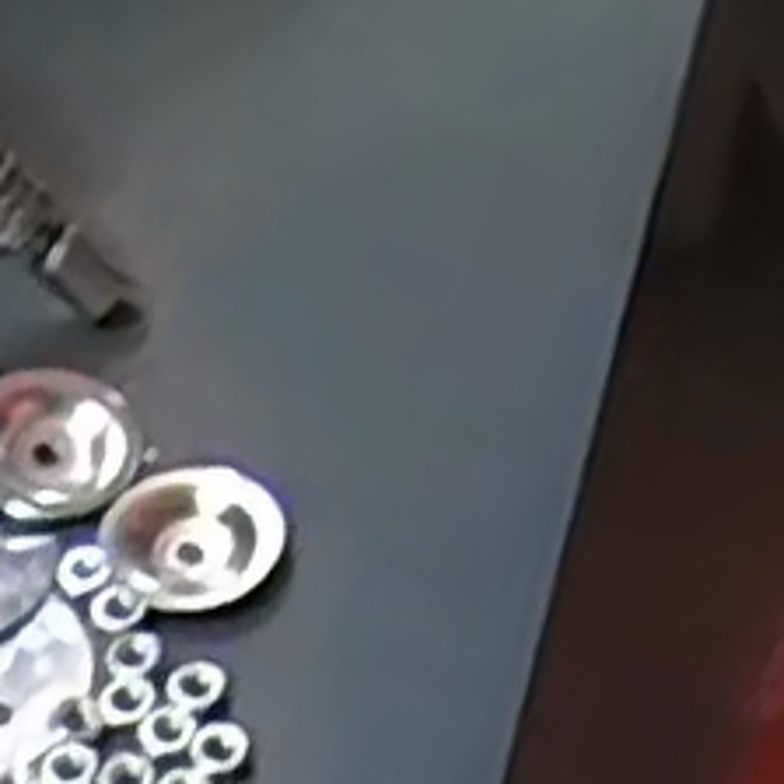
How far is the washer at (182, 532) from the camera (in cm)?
39.1
